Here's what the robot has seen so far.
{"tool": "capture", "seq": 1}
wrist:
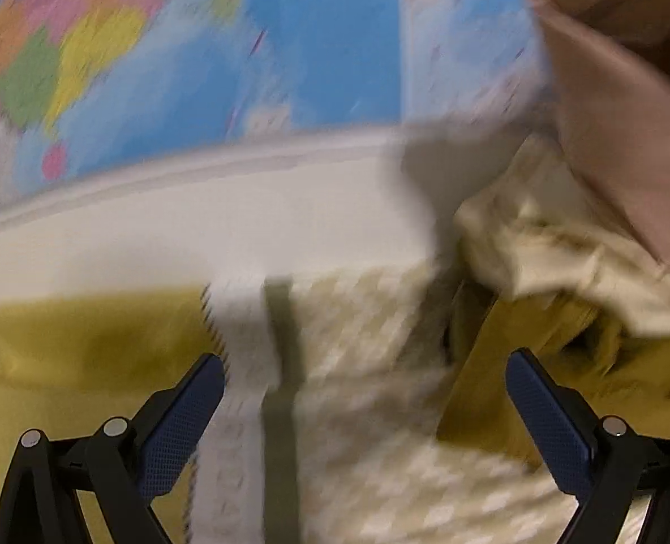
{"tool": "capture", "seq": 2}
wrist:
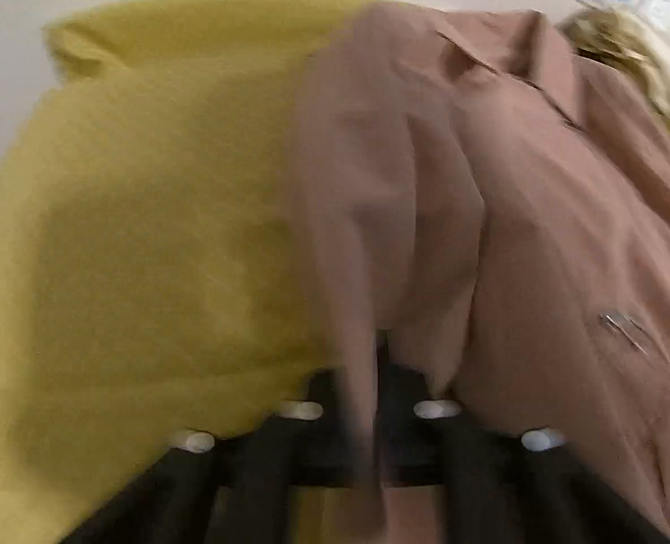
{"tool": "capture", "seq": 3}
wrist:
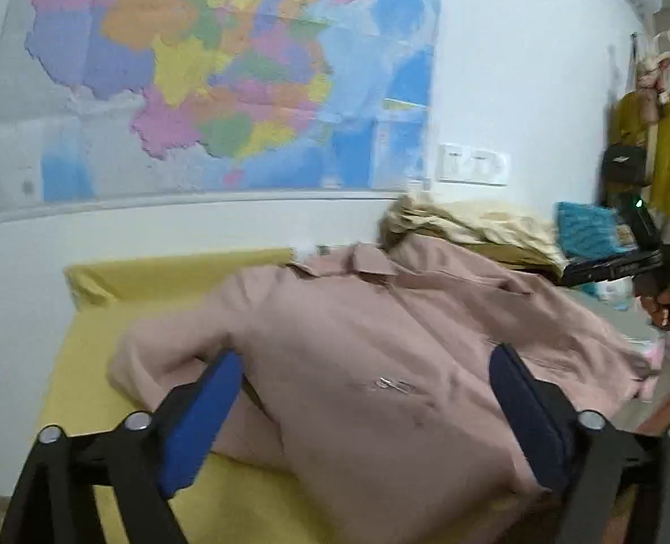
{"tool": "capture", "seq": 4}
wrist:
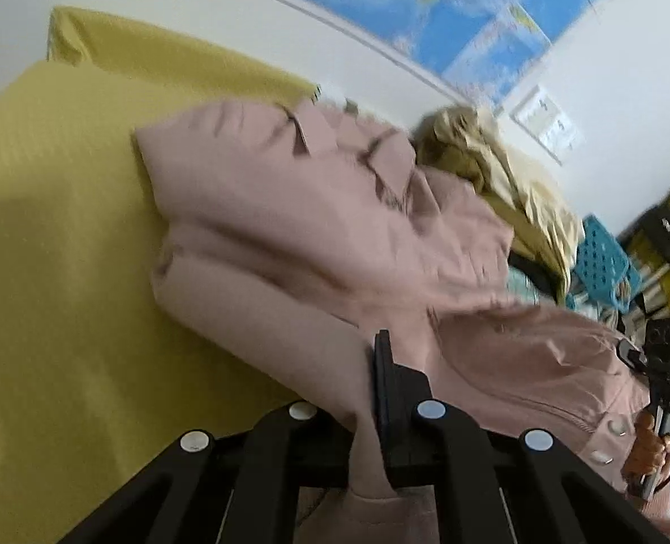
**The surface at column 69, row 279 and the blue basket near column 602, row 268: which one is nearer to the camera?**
Between the surface at column 69, row 279 and the blue basket near column 602, row 268, the one closer to the camera is the surface at column 69, row 279.

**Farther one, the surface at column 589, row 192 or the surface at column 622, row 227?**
From the camera's viewpoint, the farther of the surface at column 589, row 192 and the surface at column 622, row 227 is the surface at column 622, row 227.

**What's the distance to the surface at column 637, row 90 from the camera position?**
The camera is separated from the surface at column 637, row 90 by 20.2 inches.

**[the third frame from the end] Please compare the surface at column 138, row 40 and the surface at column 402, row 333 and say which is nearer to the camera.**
For the surface at column 138, row 40 versus the surface at column 402, row 333, closer to the camera is the surface at column 402, row 333.

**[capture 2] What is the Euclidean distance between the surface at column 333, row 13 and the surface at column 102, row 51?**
As the crow flies, the surface at column 333, row 13 to the surface at column 102, row 51 is 9.2 inches.

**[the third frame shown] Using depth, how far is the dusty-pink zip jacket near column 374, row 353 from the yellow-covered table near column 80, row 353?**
A string stretched from the dusty-pink zip jacket near column 374, row 353 to the yellow-covered table near column 80, row 353 would measure 13.6 inches.

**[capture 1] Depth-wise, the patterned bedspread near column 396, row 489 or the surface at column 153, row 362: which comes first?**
Comparing how far the patterned bedspread near column 396, row 489 and the surface at column 153, row 362 are from the camera, the nearer is the patterned bedspread near column 396, row 489.

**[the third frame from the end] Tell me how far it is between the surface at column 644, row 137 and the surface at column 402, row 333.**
A string stretched from the surface at column 644, row 137 to the surface at column 402, row 333 would measure 13.2 inches.

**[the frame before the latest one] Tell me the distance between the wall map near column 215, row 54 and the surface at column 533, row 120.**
As the crow flies, the wall map near column 215, row 54 to the surface at column 533, row 120 is 32.6 inches.

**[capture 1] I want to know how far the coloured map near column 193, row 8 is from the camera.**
Measured from the camera, the coloured map near column 193, row 8 is 6.0 inches away.

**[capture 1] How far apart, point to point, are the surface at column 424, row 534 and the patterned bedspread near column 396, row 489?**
The distance from the surface at column 424, row 534 to the patterned bedspread near column 396, row 489 is 1.2 inches.

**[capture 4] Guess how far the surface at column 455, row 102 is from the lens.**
The distance from the camera to the surface at column 455, row 102 is 20.5 inches.

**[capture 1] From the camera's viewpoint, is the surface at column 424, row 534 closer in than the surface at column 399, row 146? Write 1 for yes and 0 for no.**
1

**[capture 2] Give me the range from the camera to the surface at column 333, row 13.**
Seen from the camera, the surface at column 333, row 13 lies at a depth of 10.7 inches.

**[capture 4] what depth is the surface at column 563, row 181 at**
The depth of the surface at column 563, row 181 is 30.2 inches.

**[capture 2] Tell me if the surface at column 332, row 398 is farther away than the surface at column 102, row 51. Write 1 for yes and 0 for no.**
0

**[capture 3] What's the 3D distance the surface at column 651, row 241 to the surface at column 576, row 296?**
The actual distance between the surface at column 651, row 241 and the surface at column 576, row 296 is close to 14.6 inches.

